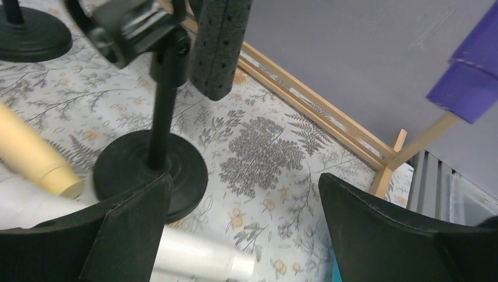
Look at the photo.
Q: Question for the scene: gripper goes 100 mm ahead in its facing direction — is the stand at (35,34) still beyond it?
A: Yes.
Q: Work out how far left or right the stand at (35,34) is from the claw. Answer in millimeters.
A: Should be 274 mm left.
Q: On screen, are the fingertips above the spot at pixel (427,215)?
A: Yes.
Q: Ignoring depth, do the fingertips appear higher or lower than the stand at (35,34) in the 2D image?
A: In the 2D image, the fingertips appear lower than the stand at (35,34).
